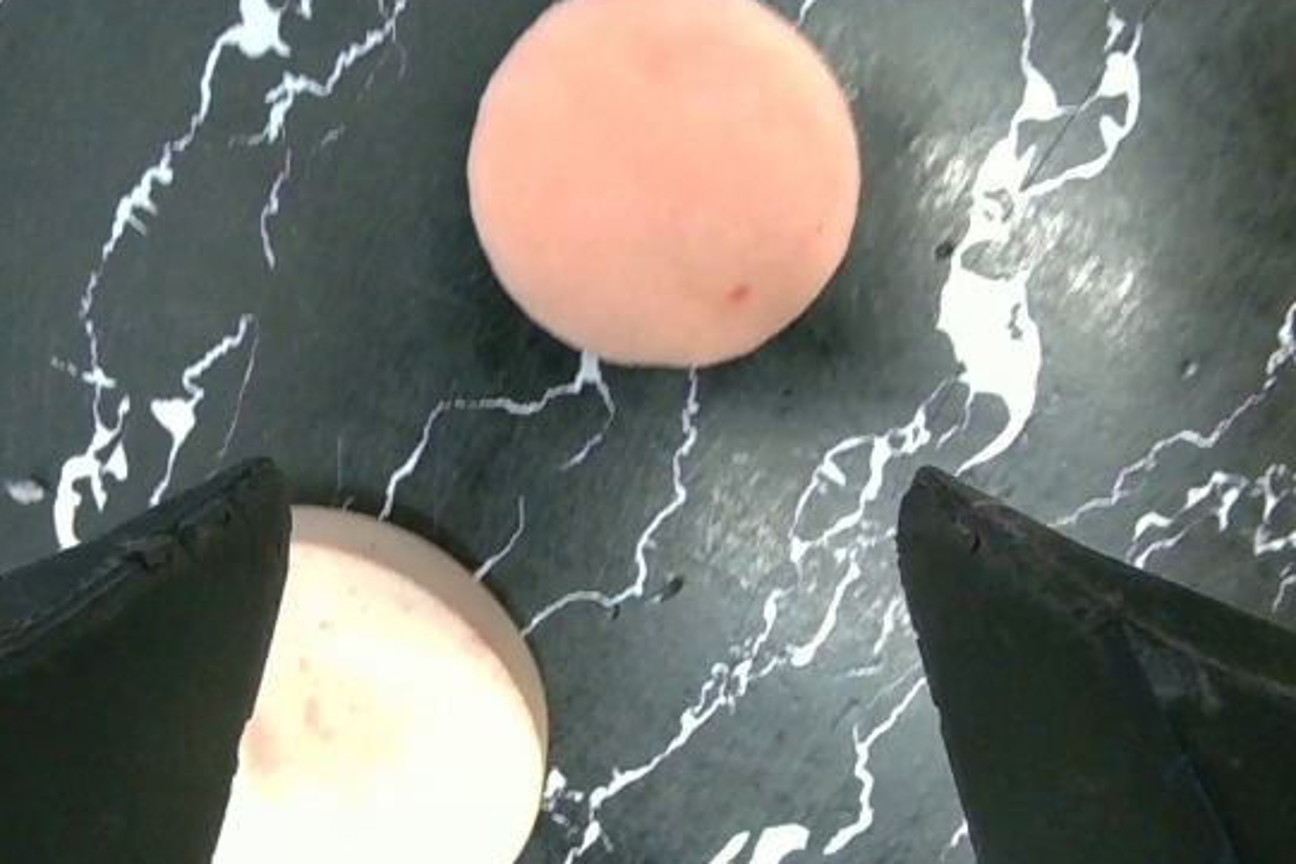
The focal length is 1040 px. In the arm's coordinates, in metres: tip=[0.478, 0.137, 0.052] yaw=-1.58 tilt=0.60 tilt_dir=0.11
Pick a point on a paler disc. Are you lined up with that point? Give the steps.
Paler disc: pixel (389, 723)
Spot straight below the gripper: (606, 416)
Offset right in the image ~ -0.038 m
Offset up in the image ~ -0.056 m
Image right, in the arm's axes = (cos(yaw), sin(yaw)) = (cos(-1.58), sin(-1.58)) = (-0.009, -1.000)
Image up, in the arm's axes = (-sin(yaw), cos(yaw)) = (1.000, -0.009)
Move = offset right * image right + offset up * image up = -0.038 * (-0.009, -1.000) + (-0.056) * (1.000, -0.009) = (-0.056, 0.039) m
New position = tip + move = (0.478, 0.137) + (-0.056, 0.039) = (0.422, 0.176) m
Length of the move = sqrt((-0.056)**2 + 0.039**2) = 0.068 m
Lined up (within 0.02 m)? 0.068 >= 0.02, so no
